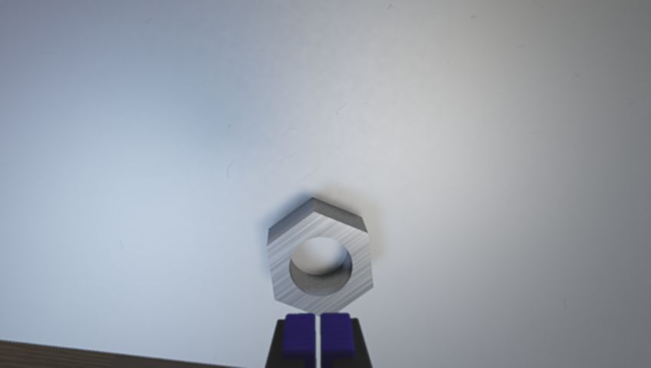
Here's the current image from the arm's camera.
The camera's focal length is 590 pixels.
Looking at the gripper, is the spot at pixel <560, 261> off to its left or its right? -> right
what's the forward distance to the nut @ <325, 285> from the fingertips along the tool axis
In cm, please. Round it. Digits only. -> 11
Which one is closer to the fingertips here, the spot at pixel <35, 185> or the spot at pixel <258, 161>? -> spot at pixel <258, 161>
